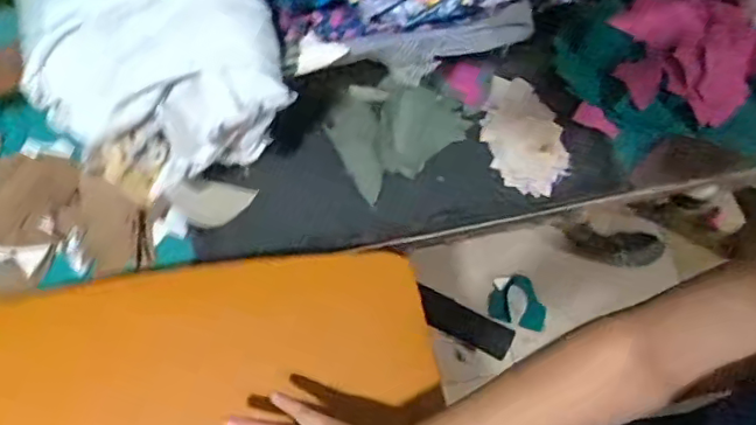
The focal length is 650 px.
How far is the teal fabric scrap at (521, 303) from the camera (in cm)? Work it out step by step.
Edge pixels: (487, 308), (547, 308)
Physical size ≈ 12.5 cm
Apparent size = 547 − 487 = 60 px
Distance = focal length × physical size ÷ apparent size = 650 × 12.5 ÷ 60 = 135.4 cm
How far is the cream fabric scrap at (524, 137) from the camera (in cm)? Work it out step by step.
Edge pixels: (499, 76), (545, 196)
Physical size ≈ 16.2 cm
Apparent size = √((545 − 499)² + (196 − 76)²) = 129 px
Distance = focal length × physical size ÷ apparent size = 650 × 16.2 ÷ 129 = 81.6 cm
